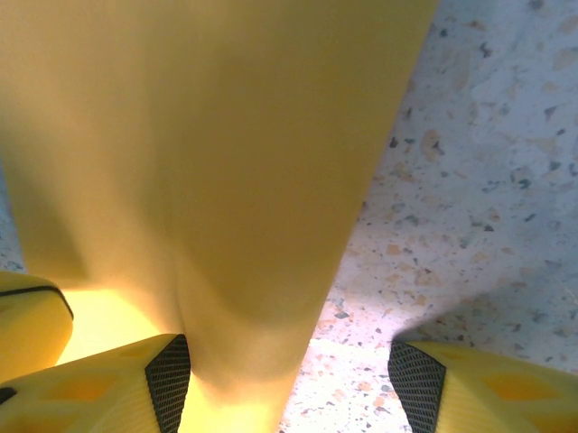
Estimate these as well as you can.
**Question:** For my depth test, please say which of the spot at (202, 386) and the spot at (95, 386) is the farther object.
a: the spot at (95, 386) b: the spot at (202, 386)
**Answer:** b: the spot at (202, 386)

**Question:** At what distance from the camera does the spot at (60, 214) appear?
a: 51 millimeters b: 28 millimeters c: 94 millimeters d: 15 millimeters
**Answer:** c: 94 millimeters

**Question:** Give the depth of the spot at (323, 69) relative to the camera.
a: 58 millimeters b: 36 millimeters
**Answer:** a: 58 millimeters

**Question:** Is the spot at (275, 21) at less than 35 millimeters from the camera?
a: No b: Yes
**Answer:** a: No

**Question:** Tell me the distance from the viewpoint to the spot at (500, 86).
a: 112 millimeters b: 433 millimeters c: 57 millimeters d: 220 millimeters
**Answer:** c: 57 millimeters

**Question:** Work out how far the spot at (468, 183) is from the camera's viewpoint.
a: 65 millimeters b: 134 millimeters
**Answer:** a: 65 millimeters

